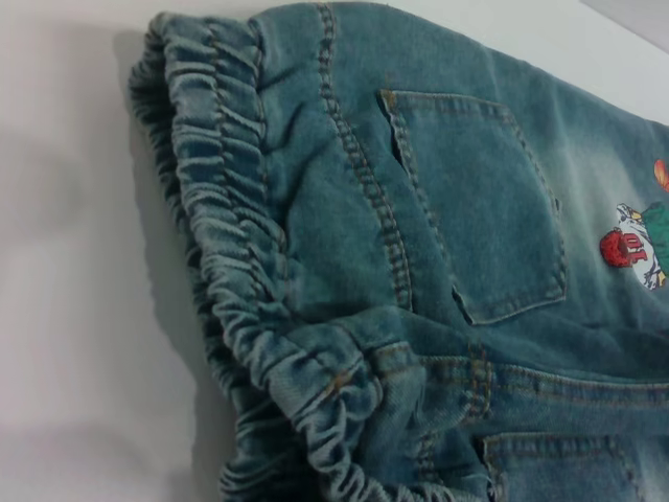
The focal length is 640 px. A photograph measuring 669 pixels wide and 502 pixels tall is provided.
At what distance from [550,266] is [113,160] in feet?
0.85

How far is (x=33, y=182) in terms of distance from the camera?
21.1 centimetres

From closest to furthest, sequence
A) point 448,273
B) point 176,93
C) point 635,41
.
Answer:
point 176,93 < point 448,273 < point 635,41

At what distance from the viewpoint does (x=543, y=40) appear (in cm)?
46.7

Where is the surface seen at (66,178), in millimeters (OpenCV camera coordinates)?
(-89, -26, 219)

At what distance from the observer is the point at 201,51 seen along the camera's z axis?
0.24 meters

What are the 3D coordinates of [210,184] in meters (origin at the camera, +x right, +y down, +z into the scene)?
(-0.043, -0.026, 0.234)

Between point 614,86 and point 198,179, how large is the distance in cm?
42.7

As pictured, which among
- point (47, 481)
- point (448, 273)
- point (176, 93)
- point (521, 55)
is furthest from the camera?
point (521, 55)

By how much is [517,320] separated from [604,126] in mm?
235

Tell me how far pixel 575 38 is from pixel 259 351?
415 mm

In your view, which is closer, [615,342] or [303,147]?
[303,147]

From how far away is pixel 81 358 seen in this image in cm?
20.5

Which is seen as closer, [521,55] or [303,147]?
[303,147]

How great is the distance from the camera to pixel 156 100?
0.789 ft

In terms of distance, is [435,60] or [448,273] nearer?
[448,273]

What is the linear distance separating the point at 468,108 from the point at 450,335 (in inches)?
6.15

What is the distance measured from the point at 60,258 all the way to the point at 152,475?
0.08 meters

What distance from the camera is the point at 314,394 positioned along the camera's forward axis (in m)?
0.21

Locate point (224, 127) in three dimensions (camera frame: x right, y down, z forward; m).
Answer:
(-0.039, -0.048, 0.240)

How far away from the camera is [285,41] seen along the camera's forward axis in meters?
0.27

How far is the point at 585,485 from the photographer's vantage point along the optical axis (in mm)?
319

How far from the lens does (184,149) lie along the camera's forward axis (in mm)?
230
